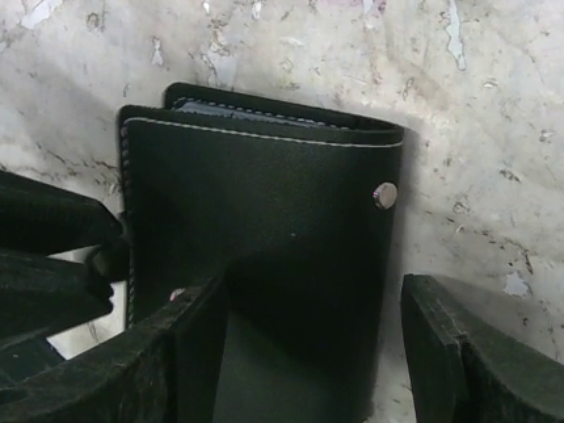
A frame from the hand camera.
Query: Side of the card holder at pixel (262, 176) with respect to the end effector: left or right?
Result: left
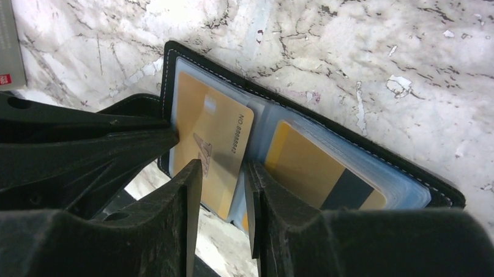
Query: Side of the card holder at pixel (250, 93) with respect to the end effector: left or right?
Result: right
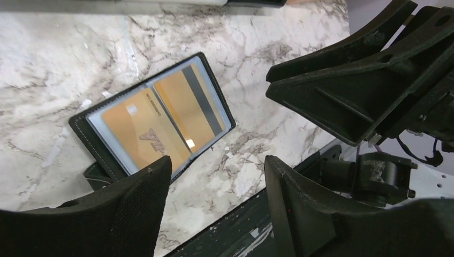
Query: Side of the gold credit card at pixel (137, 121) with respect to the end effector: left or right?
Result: left
